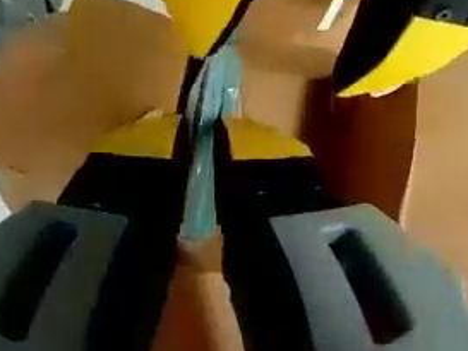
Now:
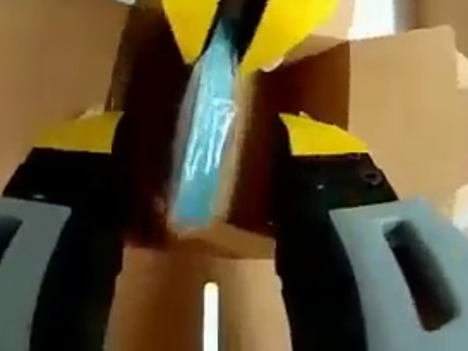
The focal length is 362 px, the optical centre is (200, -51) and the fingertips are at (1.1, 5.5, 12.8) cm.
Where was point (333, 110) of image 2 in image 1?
[401, 132]
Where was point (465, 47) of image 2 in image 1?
out of view
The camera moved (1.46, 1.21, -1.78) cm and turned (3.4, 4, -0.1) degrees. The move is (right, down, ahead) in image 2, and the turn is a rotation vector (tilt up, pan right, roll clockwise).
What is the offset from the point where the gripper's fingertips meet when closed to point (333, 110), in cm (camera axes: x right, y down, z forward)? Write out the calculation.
In image 1: (401, 132)
Lens distortion: too large to triangulate
Depth by eye ≈ 13.5 cm
Right of the camera ≈ 5.6 cm
Down from the camera ≈ 6.8 cm
Offset = (right, down, depth) - fingertips = (5.6, 6.8, 13.5) - (1.1, 5.5, 12.8) = (4.5, 1.3, 0.7) cm
Would the fingertips close on that exact spot? maybe
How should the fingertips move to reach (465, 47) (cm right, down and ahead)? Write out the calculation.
In image 1: out of view, so can't triangulate
Depth by eye ≈ 17.6 cm
Right of the camera ≈ 16.6 cm
Down from the camera ≈ 6.1 cm
Offset = (right, down, depth) - fingertips = (16.6, 6.1, 17.6) - (1.1, 5.5, 12.8) = (15.5, 0.6, 4.8) cm
Would the fingertips close on that exact spot? no
